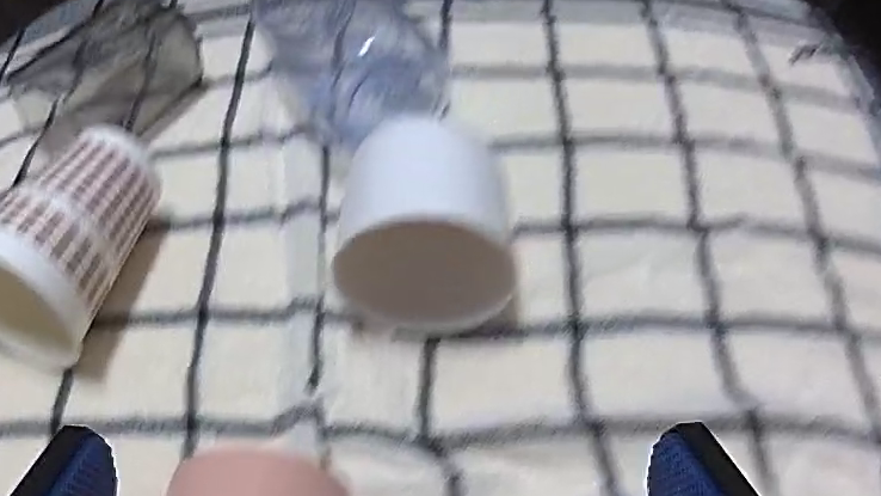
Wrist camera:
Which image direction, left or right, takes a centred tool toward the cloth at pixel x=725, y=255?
right
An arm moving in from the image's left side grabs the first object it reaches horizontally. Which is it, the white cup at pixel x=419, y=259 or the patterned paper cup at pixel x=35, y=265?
the patterned paper cup
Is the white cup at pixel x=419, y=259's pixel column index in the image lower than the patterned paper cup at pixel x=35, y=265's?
no
